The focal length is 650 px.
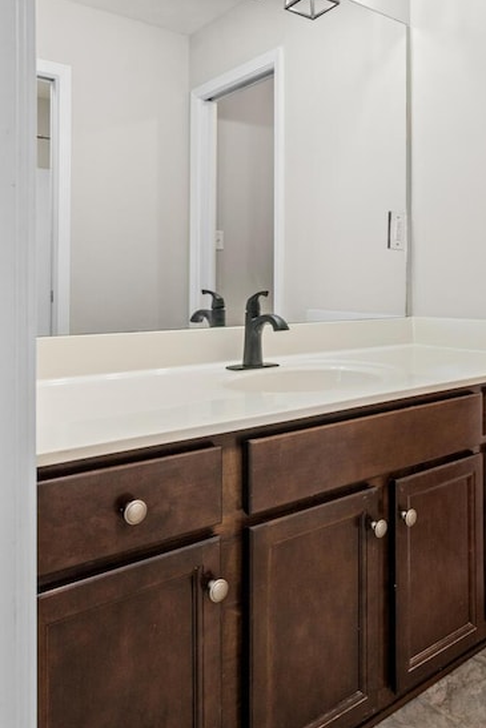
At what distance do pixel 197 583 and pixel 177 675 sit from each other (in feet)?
0.48

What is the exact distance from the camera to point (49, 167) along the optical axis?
4.98 feet

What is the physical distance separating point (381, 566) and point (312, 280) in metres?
0.93

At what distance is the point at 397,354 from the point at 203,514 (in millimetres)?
1224

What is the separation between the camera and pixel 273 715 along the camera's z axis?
1312 millimetres

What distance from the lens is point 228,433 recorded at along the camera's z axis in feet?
3.86

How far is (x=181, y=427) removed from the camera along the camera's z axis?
1.09 m

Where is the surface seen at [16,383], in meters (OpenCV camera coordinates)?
(-0.26, 0.02, 0.76)

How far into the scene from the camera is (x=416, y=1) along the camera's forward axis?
2.19 m

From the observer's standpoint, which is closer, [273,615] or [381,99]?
[273,615]

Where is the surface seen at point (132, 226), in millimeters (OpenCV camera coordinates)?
(-287, -363, 1678)

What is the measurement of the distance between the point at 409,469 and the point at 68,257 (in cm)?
96

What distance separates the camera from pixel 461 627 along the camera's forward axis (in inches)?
67.0

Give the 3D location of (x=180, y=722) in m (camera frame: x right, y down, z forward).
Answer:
(-0.10, 0.59, 1.17)

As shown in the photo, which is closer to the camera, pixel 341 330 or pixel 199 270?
pixel 199 270

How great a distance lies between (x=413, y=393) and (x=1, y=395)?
0.99m

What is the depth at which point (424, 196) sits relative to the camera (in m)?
2.27

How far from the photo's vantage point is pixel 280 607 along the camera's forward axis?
1287mm

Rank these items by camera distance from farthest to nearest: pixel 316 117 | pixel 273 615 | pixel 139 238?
pixel 316 117, pixel 139 238, pixel 273 615

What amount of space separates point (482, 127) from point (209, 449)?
1.54m

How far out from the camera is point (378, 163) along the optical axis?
7.23 feet

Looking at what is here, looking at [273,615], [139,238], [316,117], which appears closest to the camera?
[273,615]

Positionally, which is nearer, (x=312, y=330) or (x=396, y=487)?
(x=396, y=487)
